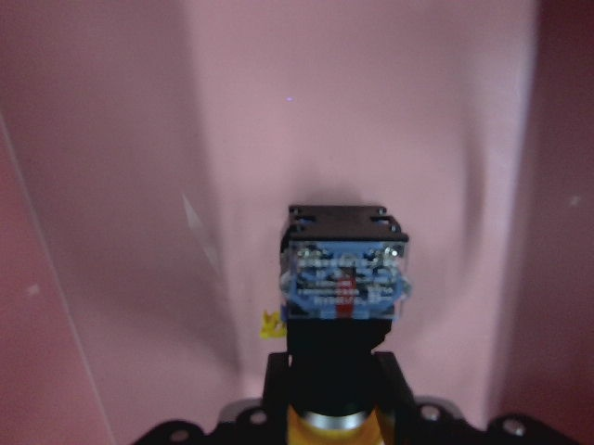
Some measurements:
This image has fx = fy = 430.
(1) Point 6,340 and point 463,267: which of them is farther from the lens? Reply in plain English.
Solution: That would be point 463,267.
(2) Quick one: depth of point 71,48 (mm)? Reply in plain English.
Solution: It's about 115 mm away.
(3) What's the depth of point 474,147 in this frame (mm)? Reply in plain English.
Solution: 134 mm or so.
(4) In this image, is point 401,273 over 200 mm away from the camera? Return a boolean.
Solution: false
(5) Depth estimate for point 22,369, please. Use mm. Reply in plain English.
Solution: I'd say 127 mm.
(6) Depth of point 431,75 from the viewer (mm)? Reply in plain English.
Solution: Point 431,75 sits about 125 mm away.
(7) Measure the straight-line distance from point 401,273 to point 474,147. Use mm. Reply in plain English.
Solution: Looks like 48 mm.
